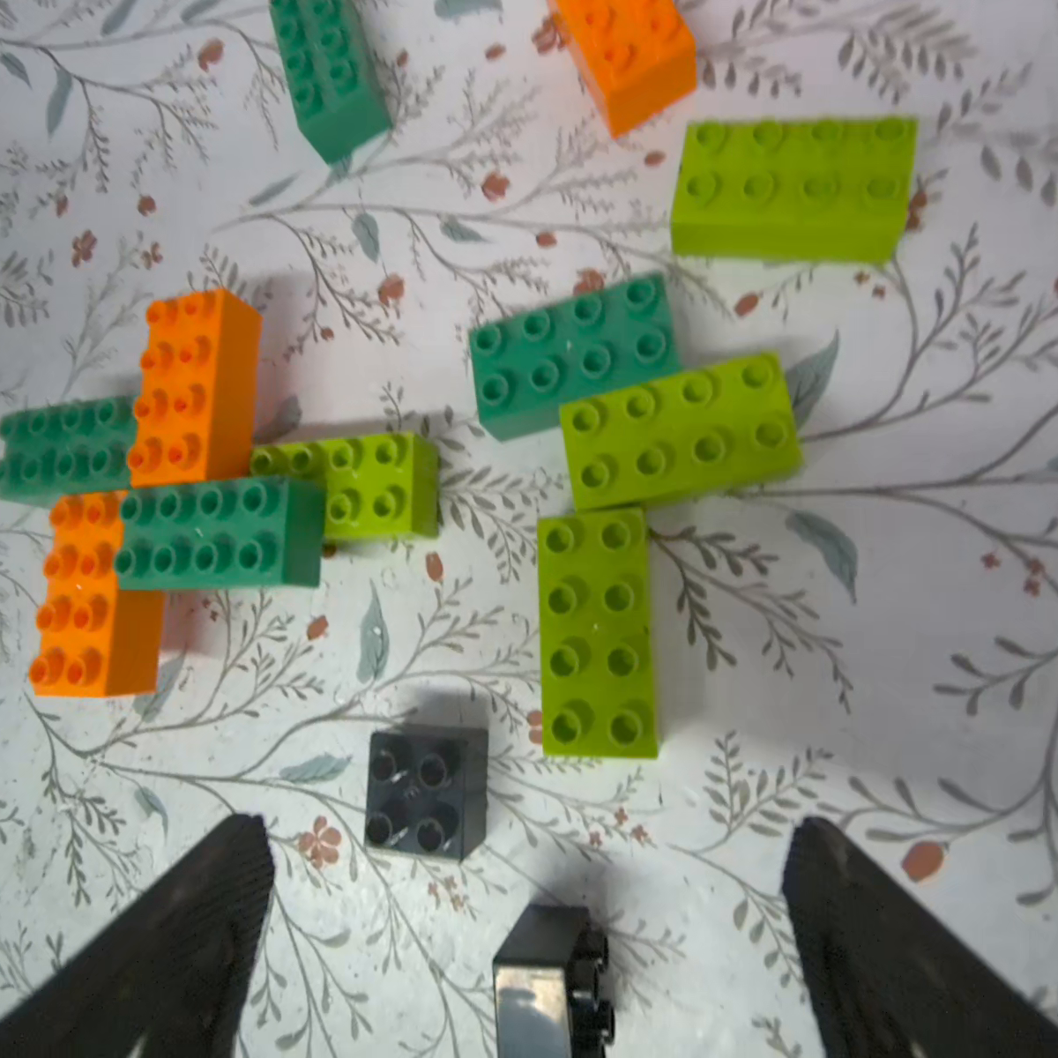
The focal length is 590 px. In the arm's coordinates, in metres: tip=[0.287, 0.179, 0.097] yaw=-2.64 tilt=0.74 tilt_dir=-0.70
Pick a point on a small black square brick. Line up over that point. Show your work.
Small black square brick: pixel (426, 787)
Spot straight below the gripper: (621, 765)
Error right in the picture ≈ -0.052 m
Error up in the picture ≈ -0.005 m
Picture right, in the arm's axes = (cos(yaw), sin(yaw)) = (cos(-2.64), sin(-2.64)) = (-0.877, -0.481)
Picture up, in the arm's axes = (-sin(yaw), cos(yaw)) = (0.481, -0.877)
Move = error right × picture right + error up × picture up = -0.052 × (-0.877, -0.481) + (-0.005) × (0.481, -0.877) = (0.043, 0.029) m
New position = tip + move = (0.287, 0.179) + (0.043, 0.029) = (0.330, 0.208) m
Distance to move = √(0.043² + 0.029²) = 0.052 m
Lined up before the move (within 0.02 m)? 0.052 ≥ 0.02, so no
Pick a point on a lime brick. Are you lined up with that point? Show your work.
Lime brick: pixel (785, 189)
Spot straight below the gripper: (621, 765)
Error right in the picture ≈ 0.055 m
Error up in the picture ≈ 0.155 m
Picture right, in the arm's axes = (cos(yaw), sin(yaw)) = (cos(-2.64), sin(-2.64)) = (-0.877, -0.481)
Picture up, in the arm's axes = (-sin(yaw), cos(yaw)) = (0.481, -0.877)
Move = error right × picture right + error up × picture up = 0.055 × (-0.877, -0.481) + 0.155 × (0.481, -0.877) = (0.026, -0.162) m
New position = tip + move = (0.287, 0.179) + (0.026, -0.162) = (0.313, 0.017) m
Distance to move = √(0.026² + (-0.162)²) = 0.164 m
Lined up (within 0.02 m)? 0.164 ≥ 0.02, so no
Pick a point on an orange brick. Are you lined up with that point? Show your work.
Orange brick: pixel (203, 328)
Spot straight below the gripper: (621, 765)
Error right in the picture ≈ -0.135 m
Error up in the picture ≈ 0.132 m
Picture right, in the arm's axes = (cos(yaw), sin(yaw)) = (cos(-2.64), sin(-2.64)) = (-0.877, -0.481)
Picture up, in the arm's axes = (-sin(yaw), cos(yaw)) = (0.481, -0.877)
Move = error right × picture right + error up × picture up = -0.135 × (-0.877, -0.481) + 0.132 × (0.481, -0.877) = (0.182, -0.051) m
New position = tip + move = (0.287, 0.179) + (0.182, -0.051) = (0.469, 0.128) m
Distance to move = √(0.182² + (-0.051)²) = 0.189 m
Lined up (within 0.02 m)? 0.189 ≥ 0.02, so no
